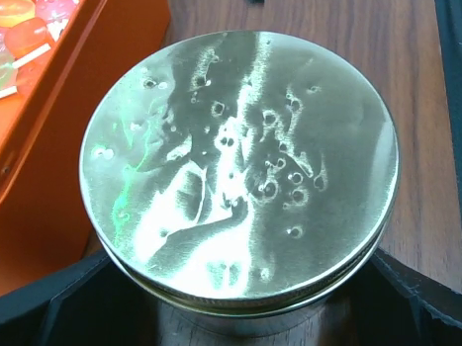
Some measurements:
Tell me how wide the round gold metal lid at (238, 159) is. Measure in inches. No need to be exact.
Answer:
3 inches
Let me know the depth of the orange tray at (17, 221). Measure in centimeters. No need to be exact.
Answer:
11 centimeters
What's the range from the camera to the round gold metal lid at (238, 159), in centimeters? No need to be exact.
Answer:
10 centimeters
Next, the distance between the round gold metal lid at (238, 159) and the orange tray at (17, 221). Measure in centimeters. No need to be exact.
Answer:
7 centimeters
